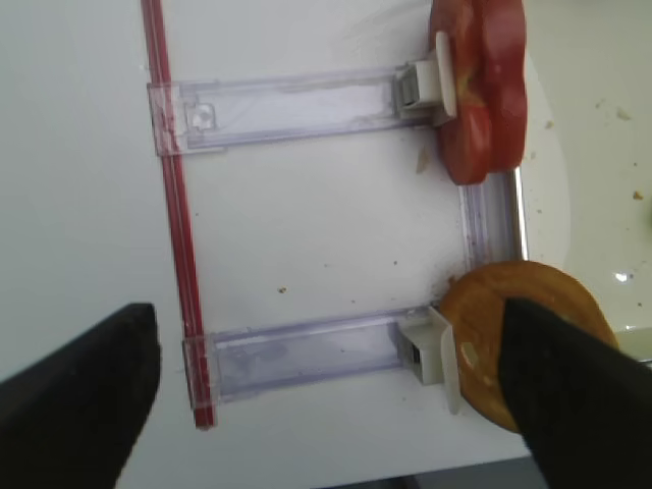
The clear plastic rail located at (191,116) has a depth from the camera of 275 millimeters.
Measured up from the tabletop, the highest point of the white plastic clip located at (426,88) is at 53 millimeters.
